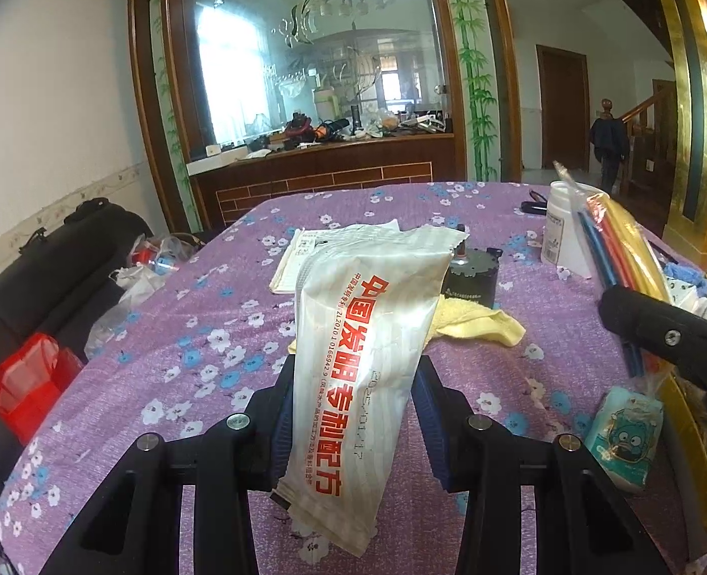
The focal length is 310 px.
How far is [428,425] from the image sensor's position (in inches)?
3.54

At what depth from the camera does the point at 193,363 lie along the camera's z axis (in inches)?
11.16

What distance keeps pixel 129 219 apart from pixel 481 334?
1.503 m

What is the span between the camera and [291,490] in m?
0.088

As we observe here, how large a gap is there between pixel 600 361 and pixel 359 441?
24.5cm

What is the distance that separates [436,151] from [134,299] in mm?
1241

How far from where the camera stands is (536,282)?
0.311m

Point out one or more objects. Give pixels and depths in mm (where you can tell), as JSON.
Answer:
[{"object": "yellow cloth", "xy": [477, 321], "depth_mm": 253}, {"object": "bag", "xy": [618, 257], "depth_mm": 92}, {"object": "notepad", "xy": [300, 257]}, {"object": "red box", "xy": [28, 389]}, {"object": "small cartoon tissue pack", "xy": [623, 437]}, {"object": "purple flowered tablecloth", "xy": [184, 343], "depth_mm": 310}]

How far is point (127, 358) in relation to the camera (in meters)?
0.293

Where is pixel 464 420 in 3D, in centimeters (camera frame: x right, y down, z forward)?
(3.2, 3.8, 7.9)

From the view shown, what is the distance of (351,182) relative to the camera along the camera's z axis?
122.9 cm

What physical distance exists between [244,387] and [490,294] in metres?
0.242

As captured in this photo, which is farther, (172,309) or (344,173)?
(344,173)

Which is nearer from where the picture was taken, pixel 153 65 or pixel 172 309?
pixel 172 309

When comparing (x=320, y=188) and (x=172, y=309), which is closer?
(x=172, y=309)

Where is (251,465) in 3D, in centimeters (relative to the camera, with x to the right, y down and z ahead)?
(-2.6, 4.5, 6.7)

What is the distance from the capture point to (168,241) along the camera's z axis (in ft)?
3.474

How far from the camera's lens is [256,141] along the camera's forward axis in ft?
4.456
